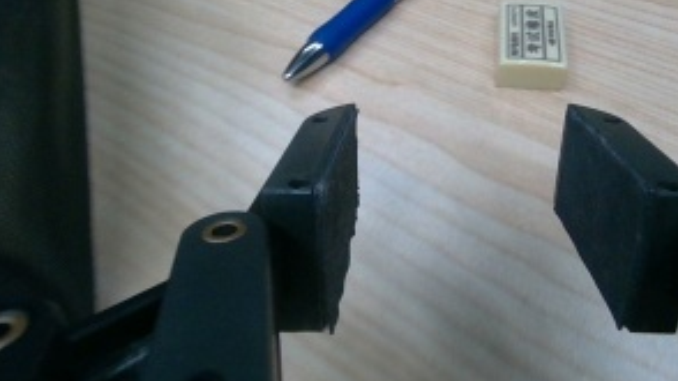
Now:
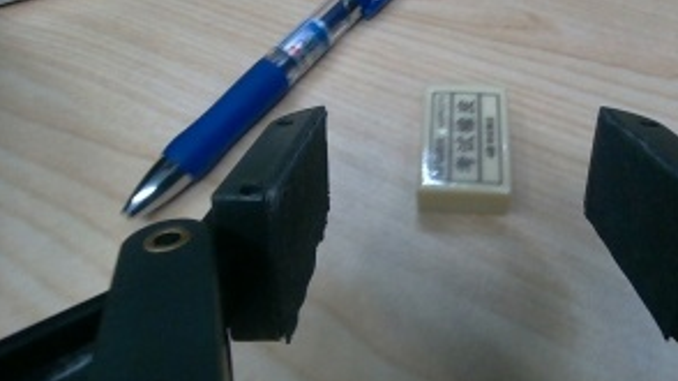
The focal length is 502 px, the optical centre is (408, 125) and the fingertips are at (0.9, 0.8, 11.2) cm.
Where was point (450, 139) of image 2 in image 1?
[522, 33]
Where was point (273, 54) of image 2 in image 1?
out of view
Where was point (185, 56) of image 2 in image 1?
out of view
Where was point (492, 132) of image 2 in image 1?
[552, 30]
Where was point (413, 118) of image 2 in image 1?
[489, 29]
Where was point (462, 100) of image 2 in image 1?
[529, 10]
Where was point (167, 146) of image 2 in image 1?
[312, 34]
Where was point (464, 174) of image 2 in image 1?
[533, 54]
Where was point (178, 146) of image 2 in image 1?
[320, 34]
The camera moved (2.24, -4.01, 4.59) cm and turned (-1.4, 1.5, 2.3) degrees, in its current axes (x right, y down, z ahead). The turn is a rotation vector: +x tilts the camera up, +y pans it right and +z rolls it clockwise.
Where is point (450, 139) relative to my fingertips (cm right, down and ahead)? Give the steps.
Match in image 1: (522, 33)
Lens distortion: small
Without the rotation = (522, 33) rotated by (1.4, -1.5, -2.3) degrees = (505, 17)
Parallax in y = 17 - 139 = -122 px
Pixels from centre = 17 - 125 = -108 px
Depth = (focal length * move down - pixels from centre * move ahead) / parallax = (502 * (-4.01) - (-108) * 4.59) / (-122) = (-2013.02 - (-495.72)) / (-122) = -1517.3 / (-122) = 12.4 cm
Right of the camera = (x - centre x) * depth / focal length = (450 - 408) * 12.4 / 502 = 1.0 cm
Down from the camera = (y - centre y) * depth / focal length = (139 - 125) * 12.4 / 502 = 0.3 cm
From the fingertips = (right, down, depth) - fingertips = (1.0, 0.3, 12.4) - (0.9, 0.8, 11.2) = (0.1, -0.5, 1.2) cm
If I closed now, would that point be between the fingertips? maybe
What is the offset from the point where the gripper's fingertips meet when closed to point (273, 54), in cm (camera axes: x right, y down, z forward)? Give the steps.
Match in image 1: out of view, so can't triangulate
Depth ≈ 14.5 cm
Right of the camera = (x - centre x) * depth / focal length = (273 - 408) * 14.5 / 502 = -3.9 cm
Down from the camera = (y - centre y) * depth / focal length = (54 - 125) * 14.5 / 502 = -2.1 cm
From the fingertips = (right, down, depth) - fingertips = (-3.9, -2.1, 14.5) - (0.9, 0.8, 11.2) = (-4.8, -2.9, 3.3) cm
If I closed now, would that point be between the fingertips? no
